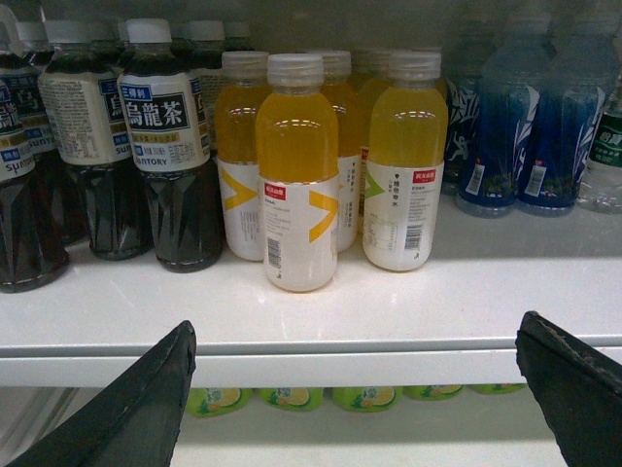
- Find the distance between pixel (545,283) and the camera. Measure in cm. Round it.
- 35 centimetres.
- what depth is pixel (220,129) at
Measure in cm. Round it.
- 32 centimetres.
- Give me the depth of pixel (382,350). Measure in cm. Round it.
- 29 centimetres.
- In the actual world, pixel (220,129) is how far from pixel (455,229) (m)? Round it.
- 0.28 metres.
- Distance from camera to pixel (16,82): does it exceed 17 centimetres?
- Yes.
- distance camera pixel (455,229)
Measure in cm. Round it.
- 44 centimetres.
